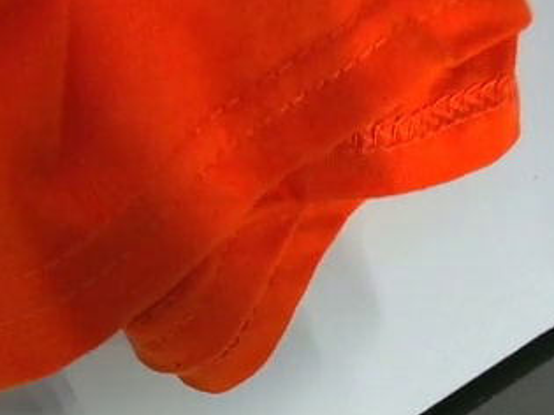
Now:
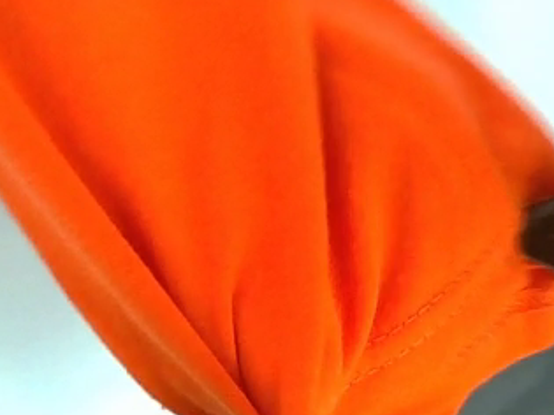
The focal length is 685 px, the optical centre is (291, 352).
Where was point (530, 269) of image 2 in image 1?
moved
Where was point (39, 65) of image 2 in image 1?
out of view
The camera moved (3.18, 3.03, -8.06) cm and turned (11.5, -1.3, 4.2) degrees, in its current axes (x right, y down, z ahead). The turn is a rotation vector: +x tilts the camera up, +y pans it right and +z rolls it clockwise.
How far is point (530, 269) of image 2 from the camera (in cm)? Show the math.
In image 1: it moved, so can't triangulate
Estimated depth ≈ 16.5 cm
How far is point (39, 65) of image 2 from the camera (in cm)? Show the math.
In image 1: out of view, so can't triangulate
Estimated depth ≈ 14.1 cm
